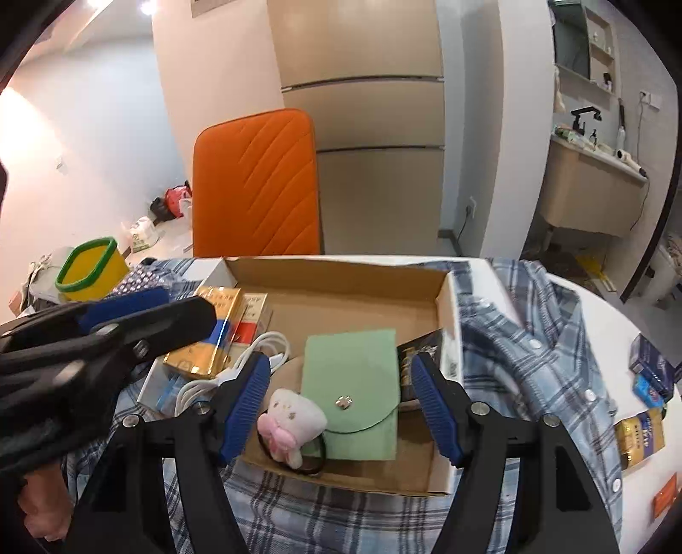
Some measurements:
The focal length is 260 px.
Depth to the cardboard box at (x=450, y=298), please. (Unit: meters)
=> I'd say 0.201 meters.
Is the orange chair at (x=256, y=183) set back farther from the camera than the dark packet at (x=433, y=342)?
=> yes
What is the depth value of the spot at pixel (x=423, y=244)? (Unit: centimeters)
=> I'd say 102.0 centimeters.
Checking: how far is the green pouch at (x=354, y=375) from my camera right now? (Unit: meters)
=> Approximately 0.171 meters.
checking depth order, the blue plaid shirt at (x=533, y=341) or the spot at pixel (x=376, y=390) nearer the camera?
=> Should be the spot at pixel (x=376, y=390).
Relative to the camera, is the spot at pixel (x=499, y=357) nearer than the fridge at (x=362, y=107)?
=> yes
